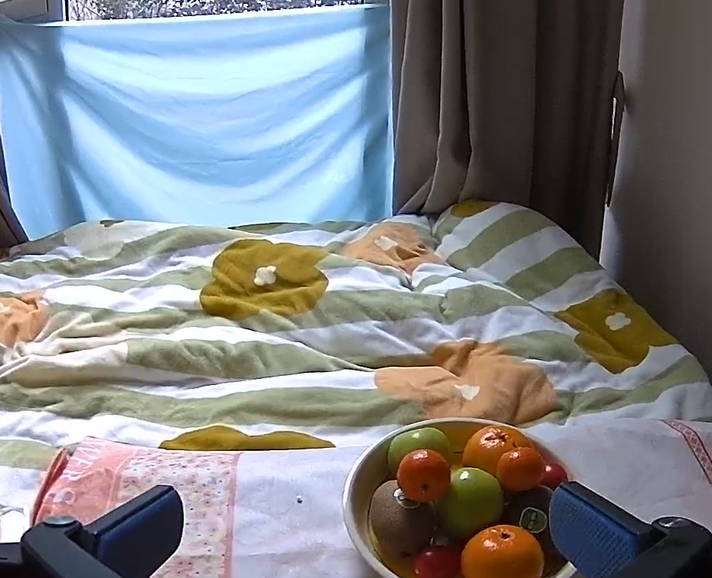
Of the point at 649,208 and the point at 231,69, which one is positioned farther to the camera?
the point at 231,69

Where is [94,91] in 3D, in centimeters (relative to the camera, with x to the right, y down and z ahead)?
(-75.1, -59.1, 146.7)

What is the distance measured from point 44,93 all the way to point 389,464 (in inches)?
60.99

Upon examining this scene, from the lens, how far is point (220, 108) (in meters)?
1.55

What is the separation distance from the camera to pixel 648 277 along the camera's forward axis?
1.37m

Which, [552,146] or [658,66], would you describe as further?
[552,146]

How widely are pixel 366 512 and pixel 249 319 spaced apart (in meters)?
0.66

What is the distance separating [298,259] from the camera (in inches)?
45.24

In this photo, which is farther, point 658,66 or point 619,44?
point 619,44

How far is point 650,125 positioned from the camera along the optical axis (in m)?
1.30

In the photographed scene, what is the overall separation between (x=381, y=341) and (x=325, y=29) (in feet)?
3.19

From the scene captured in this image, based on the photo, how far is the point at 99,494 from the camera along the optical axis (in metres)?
0.45

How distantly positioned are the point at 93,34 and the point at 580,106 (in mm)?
1375

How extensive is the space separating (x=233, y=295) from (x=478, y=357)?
0.49 meters

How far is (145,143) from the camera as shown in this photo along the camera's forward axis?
61.24 inches

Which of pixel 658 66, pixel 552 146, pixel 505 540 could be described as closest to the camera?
pixel 505 540

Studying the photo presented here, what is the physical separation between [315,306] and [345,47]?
2.823 ft

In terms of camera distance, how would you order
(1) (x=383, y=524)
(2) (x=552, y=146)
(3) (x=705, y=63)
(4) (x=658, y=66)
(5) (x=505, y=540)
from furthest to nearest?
(2) (x=552, y=146) > (4) (x=658, y=66) > (3) (x=705, y=63) > (1) (x=383, y=524) > (5) (x=505, y=540)

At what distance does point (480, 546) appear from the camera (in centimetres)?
36.0

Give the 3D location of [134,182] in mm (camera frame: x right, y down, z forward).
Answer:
(-654, -328, 1591)

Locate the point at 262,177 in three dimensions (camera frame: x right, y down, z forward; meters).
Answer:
(-0.272, -0.332, 1.647)

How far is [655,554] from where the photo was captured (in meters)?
0.08

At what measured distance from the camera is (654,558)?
77mm
